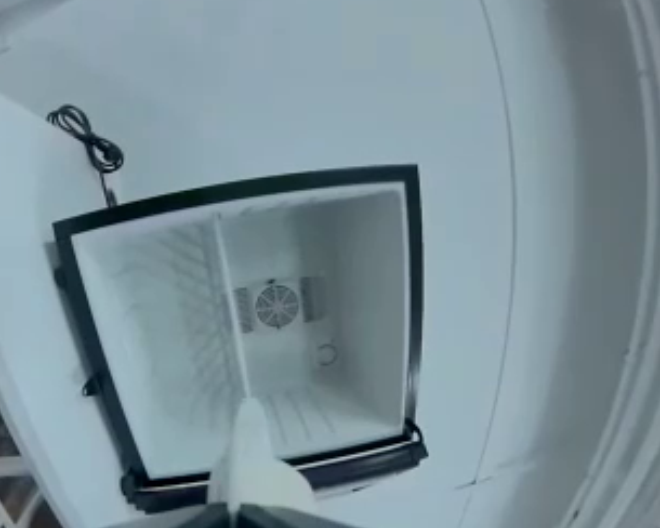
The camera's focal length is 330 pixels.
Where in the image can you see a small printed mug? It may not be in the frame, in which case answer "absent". absent
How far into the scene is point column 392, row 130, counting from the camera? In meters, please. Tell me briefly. Roughly 0.903 m from the viewpoint.
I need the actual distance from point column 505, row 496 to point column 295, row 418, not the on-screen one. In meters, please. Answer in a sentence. The distance is about 1.934 m.
